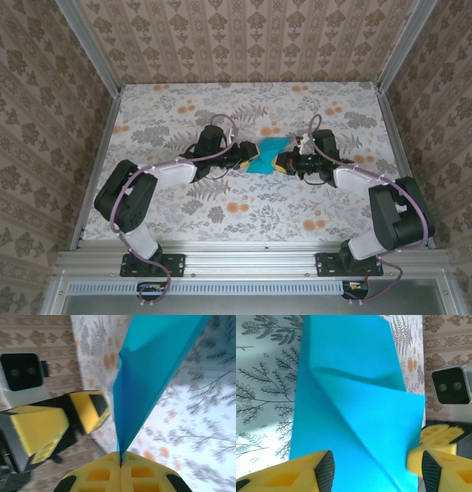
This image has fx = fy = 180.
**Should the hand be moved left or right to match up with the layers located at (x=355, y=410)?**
left

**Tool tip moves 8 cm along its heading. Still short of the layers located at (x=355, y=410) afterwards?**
nope

